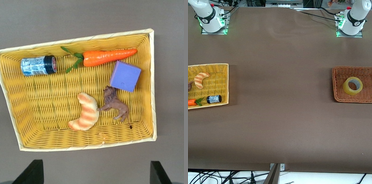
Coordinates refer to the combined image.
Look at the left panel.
- How far does the arm still need to advance before the fingertips are even with the yellow basket at (5, 88)? Roughly is fine.
- Around 0.31 m forward.
- What lateral offset separates the yellow basket at (5, 88) from the gripper's fingertips? Roughly is fine.
- Around 0.25 m to the left.
- In the wrist-mounted camera's picture, how far above or below the tool's aim does the yellow basket at (5, 88) appear? Roughly is fine.
- 0.05 m up in the wrist view.
